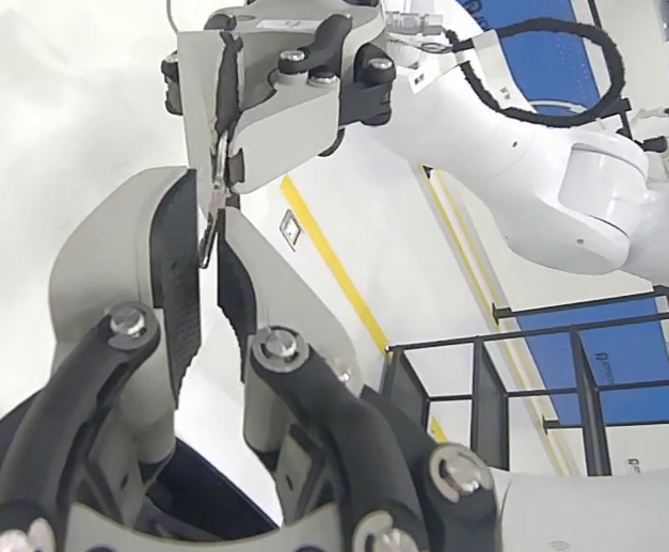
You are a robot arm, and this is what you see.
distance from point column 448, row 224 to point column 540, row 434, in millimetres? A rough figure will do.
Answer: 2163 mm
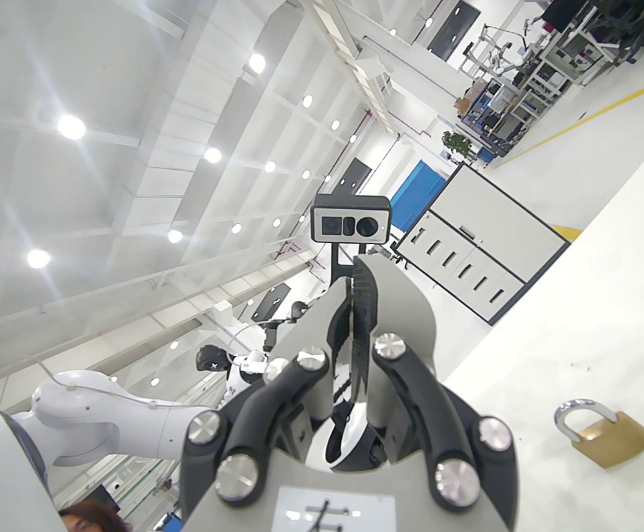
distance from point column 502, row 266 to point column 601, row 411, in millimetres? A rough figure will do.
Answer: 1827 mm
